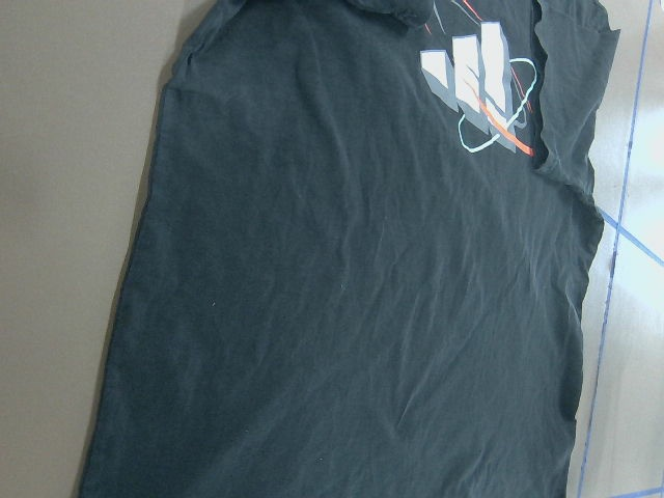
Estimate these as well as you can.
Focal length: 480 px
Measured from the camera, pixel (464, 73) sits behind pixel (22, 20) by twenty-two centimetres.
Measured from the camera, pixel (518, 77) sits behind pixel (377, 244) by thirteen centimetres.
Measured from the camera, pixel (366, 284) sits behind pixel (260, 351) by six centimetres.
